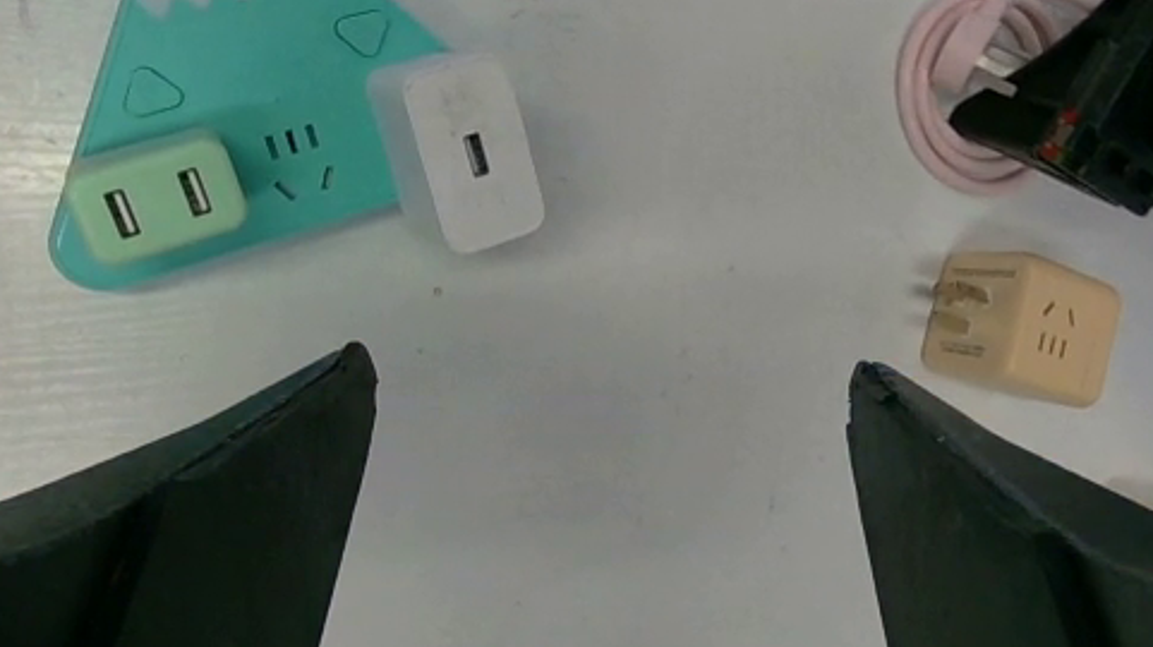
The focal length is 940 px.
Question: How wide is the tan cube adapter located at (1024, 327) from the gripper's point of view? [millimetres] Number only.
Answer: 75

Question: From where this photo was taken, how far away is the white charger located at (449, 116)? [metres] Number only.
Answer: 0.263

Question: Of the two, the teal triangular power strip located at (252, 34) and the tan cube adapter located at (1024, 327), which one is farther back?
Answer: tan cube adapter

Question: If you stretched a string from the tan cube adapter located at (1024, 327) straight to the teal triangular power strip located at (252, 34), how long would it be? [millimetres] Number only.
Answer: 311

